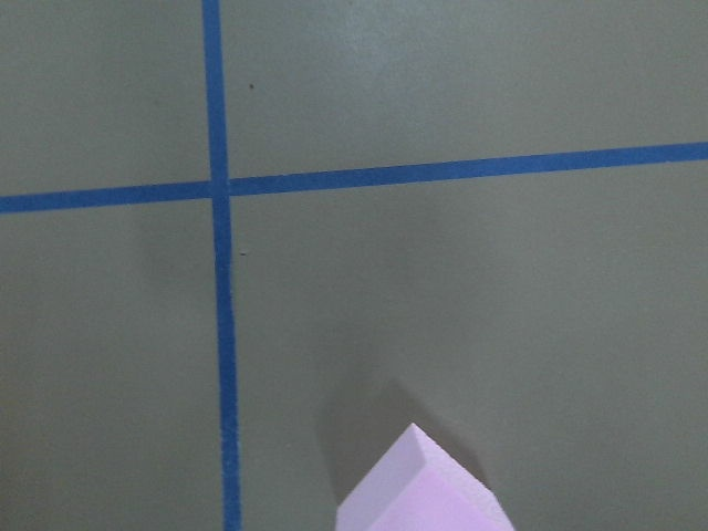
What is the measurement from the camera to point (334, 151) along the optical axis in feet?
0.947

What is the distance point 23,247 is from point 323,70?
0.196 meters

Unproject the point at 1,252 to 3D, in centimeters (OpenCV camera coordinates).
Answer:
(-19.8, -0.6, 28.6)

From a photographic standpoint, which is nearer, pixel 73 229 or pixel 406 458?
pixel 406 458

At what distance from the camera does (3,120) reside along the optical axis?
0.945ft

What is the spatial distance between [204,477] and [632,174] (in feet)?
0.968

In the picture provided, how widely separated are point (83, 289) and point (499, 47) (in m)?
0.272

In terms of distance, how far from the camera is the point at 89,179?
0.943ft

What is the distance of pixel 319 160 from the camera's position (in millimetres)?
288

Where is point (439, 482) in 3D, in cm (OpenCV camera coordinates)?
(3.7, 9.6, 22.4)

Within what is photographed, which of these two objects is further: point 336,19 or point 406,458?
point 336,19

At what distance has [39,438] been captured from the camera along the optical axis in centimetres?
28.4

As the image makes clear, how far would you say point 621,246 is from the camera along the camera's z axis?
289 millimetres

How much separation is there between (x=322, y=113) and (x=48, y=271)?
0.178 m

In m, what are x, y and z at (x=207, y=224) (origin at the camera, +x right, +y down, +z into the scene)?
(-0.083, -0.022, 0.287)

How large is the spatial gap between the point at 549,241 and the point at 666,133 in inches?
3.61

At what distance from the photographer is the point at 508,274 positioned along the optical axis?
28.8 centimetres

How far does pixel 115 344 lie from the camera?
285 mm

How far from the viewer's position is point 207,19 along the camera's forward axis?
0.290m

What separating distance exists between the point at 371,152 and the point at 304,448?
0.170 meters
